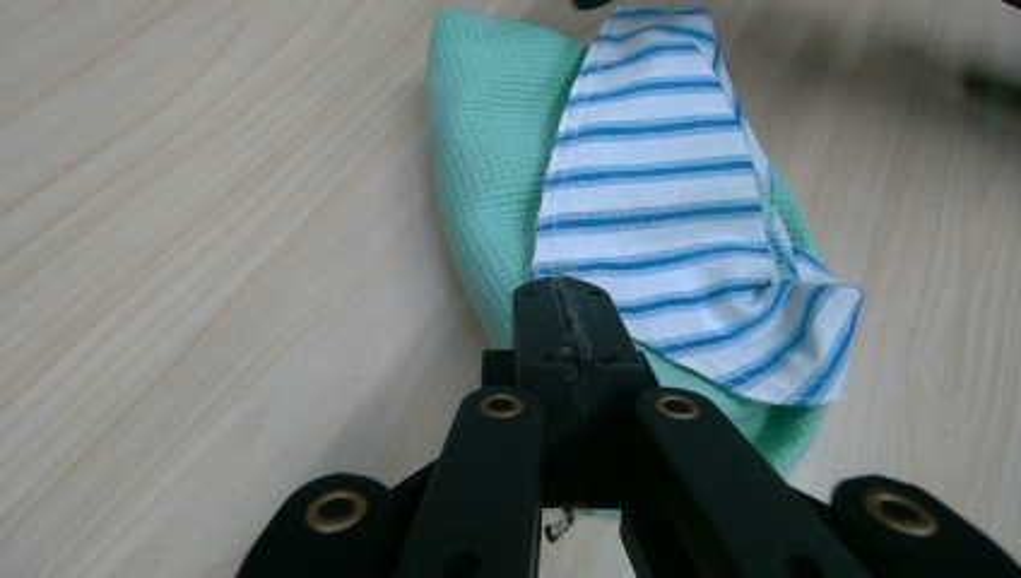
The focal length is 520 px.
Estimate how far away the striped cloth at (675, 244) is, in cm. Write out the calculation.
Actual size ≈ 11.2 cm
Edge pixels: (580, 72), (762, 401)
Size in the image = √((762 - 580)² + (401 - 72)²) = 376 px
Distance = focal length · actual size / size in the image = 520 · 11.2 / 376 = 15.5 cm
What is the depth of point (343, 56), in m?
0.216
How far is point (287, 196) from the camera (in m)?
0.182
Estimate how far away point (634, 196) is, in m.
0.164
